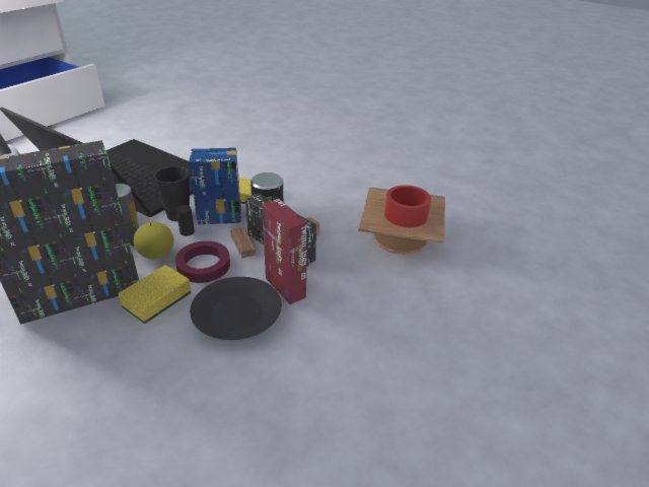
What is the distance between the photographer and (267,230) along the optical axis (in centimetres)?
94.9

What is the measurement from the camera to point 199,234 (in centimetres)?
115.3

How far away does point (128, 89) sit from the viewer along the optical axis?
1858mm

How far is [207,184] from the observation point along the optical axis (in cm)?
112.2

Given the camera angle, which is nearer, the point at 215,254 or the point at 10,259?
the point at 10,259

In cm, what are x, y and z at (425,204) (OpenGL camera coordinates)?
(21.1, 8.2, -105.7)

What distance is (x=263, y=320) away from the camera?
933 millimetres

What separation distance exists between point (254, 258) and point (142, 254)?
229 millimetres

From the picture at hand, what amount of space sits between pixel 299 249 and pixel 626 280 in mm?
703

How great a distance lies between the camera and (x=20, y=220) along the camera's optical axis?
81.5 centimetres

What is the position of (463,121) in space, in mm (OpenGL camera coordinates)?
(474, 415, -1717)

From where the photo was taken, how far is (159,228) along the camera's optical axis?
3.431 feet

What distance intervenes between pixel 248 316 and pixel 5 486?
0.436m

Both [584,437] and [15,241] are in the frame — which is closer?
[584,437]

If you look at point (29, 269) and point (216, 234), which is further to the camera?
point (216, 234)

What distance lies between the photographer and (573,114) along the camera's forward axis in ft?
5.896

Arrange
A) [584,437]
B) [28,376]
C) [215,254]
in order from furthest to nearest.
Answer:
1. [215,254]
2. [28,376]
3. [584,437]

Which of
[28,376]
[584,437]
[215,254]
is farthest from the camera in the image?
[215,254]

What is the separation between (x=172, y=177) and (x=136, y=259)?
0.735 ft

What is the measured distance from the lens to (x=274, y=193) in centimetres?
112.9

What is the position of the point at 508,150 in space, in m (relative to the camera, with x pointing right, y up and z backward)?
(0.563, 0.284, -1.547)

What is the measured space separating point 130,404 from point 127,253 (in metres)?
0.284

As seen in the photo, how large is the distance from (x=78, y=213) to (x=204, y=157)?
12.69 inches
